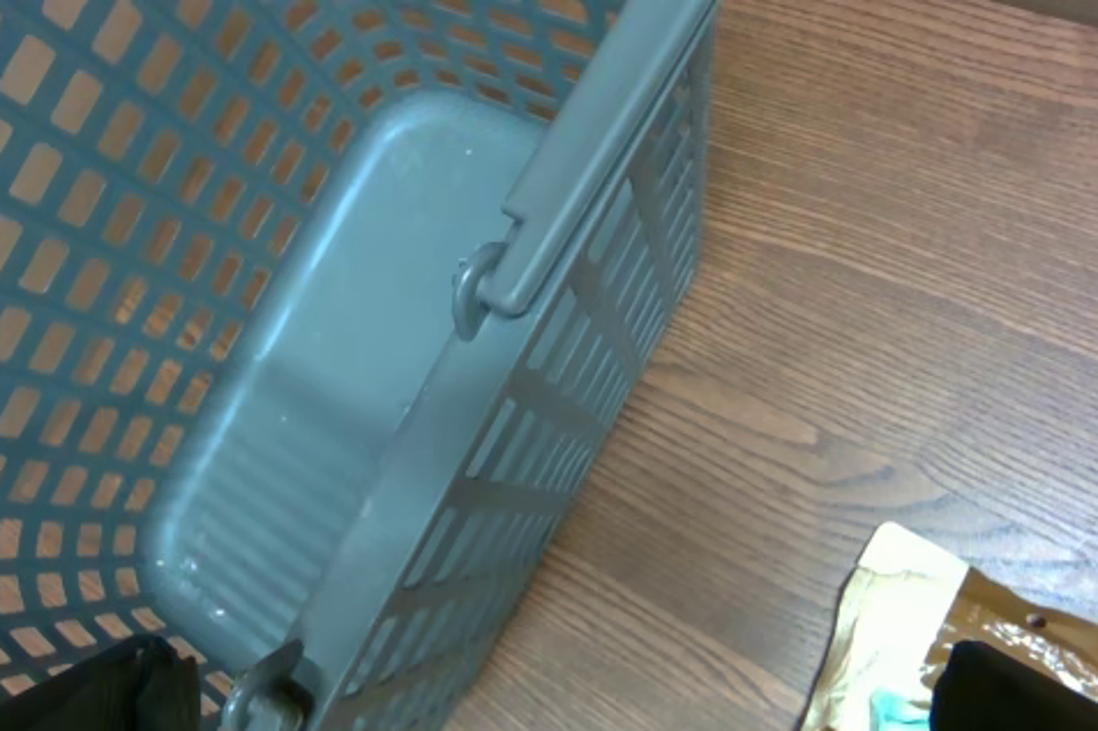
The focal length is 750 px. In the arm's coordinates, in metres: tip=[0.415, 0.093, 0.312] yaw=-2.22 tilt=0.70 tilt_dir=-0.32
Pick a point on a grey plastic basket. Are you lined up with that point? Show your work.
Grey plastic basket: at (252, 252)
Spot straight below the gripper: (697, 598)
Gap right in the picture ≈ -0.246 m
Gap up in the picture ≈ 0.194 m
Picture right, in the arm's axes = (cos(yaw), sin(yaw)) = (cos(-2.22), sin(-2.22)) = (-0.605, -0.797)
Picture up, in the arm's axes = (-sin(yaw), cos(yaw)) = (0.797, -0.605)
Move = gap right × picture right + gap up × picture up = -0.246 × (-0.605, -0.797) + 0.194 × (0.797, -0.605) = (0.303, 0.079) m
Goal = tip + move = (0.415, 0.093) + (0.303, 0.079) = (0.718, 0.172) m
Length of the move = √(0.303² + 0.079²) = 0.313 m
Lined up (within 0.02 m)? 0.313 ≥ 0.02, so no
